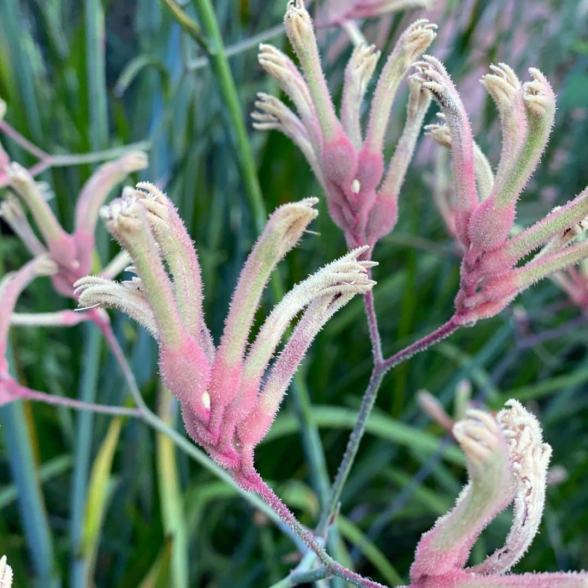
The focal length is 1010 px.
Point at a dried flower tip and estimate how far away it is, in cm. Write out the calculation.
Location: (524, 485)
Opposite edges: (506, 572), (528, 411)
Size in the image = √((528 - 506)² + (572 - 411)²) = 162 px
True size ≈ 3.0 cm
Depth = focal length × true size / size in the image = 1010 × 3.0 / 162 = 18.7 cm
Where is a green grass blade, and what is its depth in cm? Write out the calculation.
Location: (98, 497)
Opposite edges: (87, 585), (112, 418)
Size in the image = √((112 - 87)² + (585 - 418)²) = 169 px
True size ≈ 5.2 cm
Depth = focal length × true size / size in the image = 1010 × 5.2 / 169 = 31.1 cm
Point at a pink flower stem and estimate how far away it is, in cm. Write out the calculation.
Location: (371, 400)
Opposite edges: (316, 533), (452, 317)
Size in the image = √((452 - 316)² + (533 - 317)²) = 255 px
True size ≈ 5.5 cm
Depth = focal length × true size / size in the image = 1010 × 5.5 / 255 = 21.8 cm
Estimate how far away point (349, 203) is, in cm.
22.8
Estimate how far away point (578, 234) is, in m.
0.202
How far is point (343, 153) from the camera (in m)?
0.222
